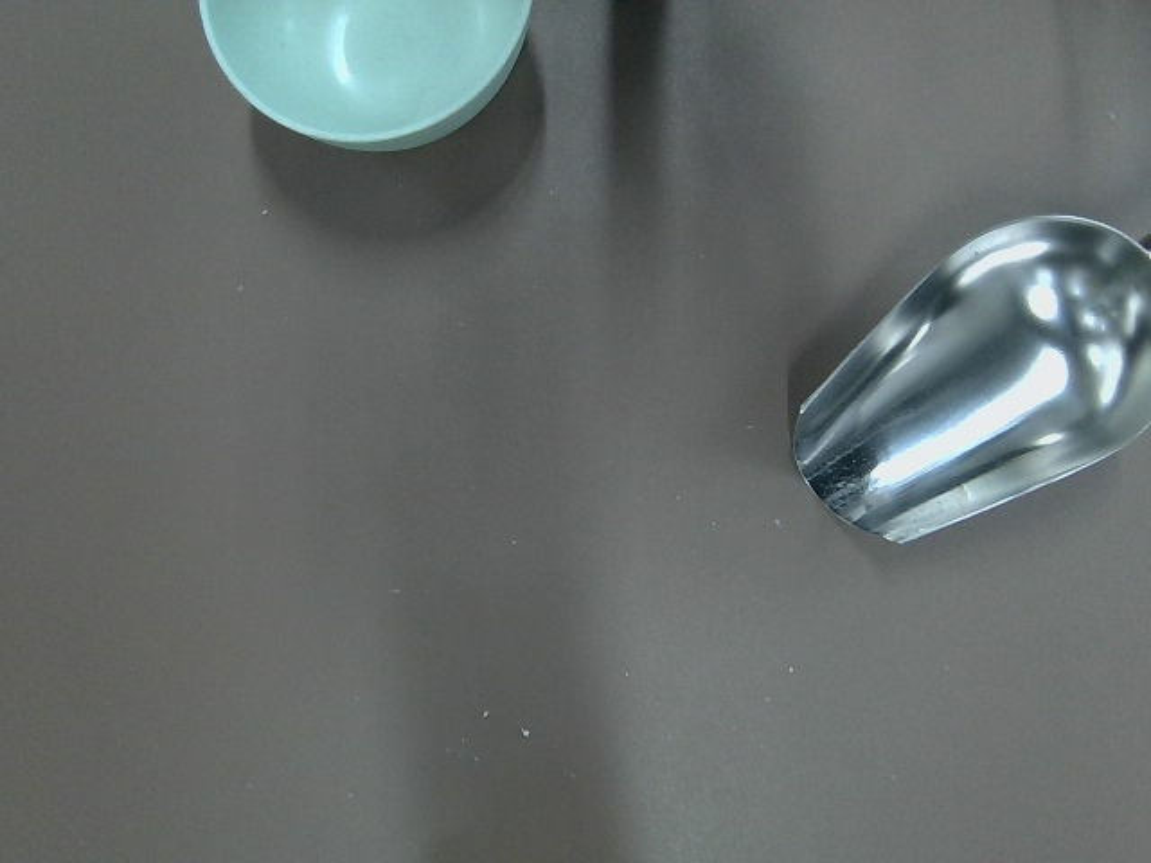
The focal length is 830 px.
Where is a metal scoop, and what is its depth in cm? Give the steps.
Pixel: (1004, 378)
Opposite edges: (930, 273), (1036, 486)
Span in pixels = sqrt((1036 - 930)^2 + (486 - 273)^2) = 238 px
Real span ≈ 9.4 cm
Depth = focal length * real span / span in pixels = 830 * 9.4 / 238 = 32.8 cm
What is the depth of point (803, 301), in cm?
36.3
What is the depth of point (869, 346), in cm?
33.5
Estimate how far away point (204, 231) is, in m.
0.382
